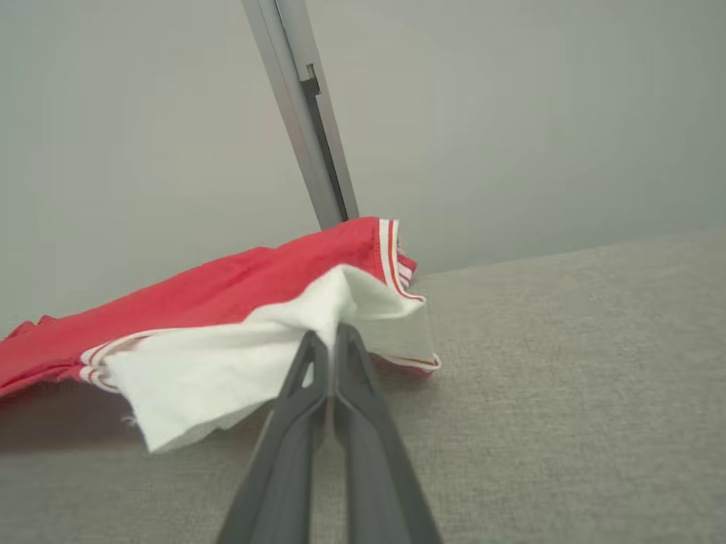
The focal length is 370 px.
The metal post at (299,112) is at a depth of 51.5 cm.
In this image, the depth of point (363,98) is roughly 49.9 cm.
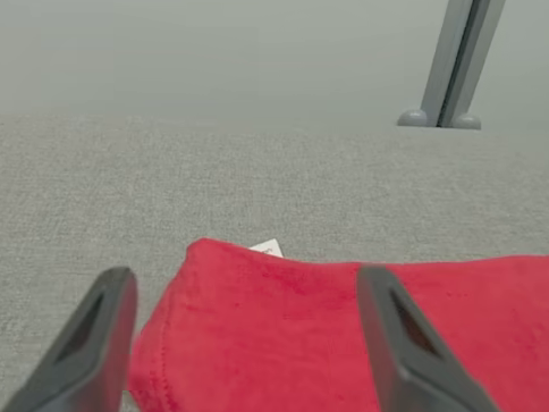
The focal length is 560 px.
Point (185,331) is at a depth of 21.7 cm.
In this image, the depth of point (259,15) is roughly 70.1 cm.
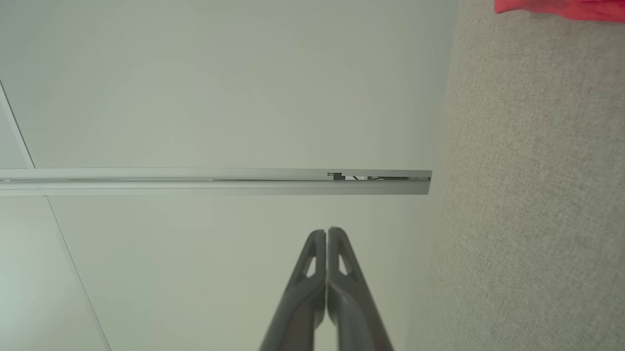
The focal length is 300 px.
Point (26,152) is at a depth of 75.4 cm.
In this image, the depth of point (55,6) is roughly 65.2 cm.
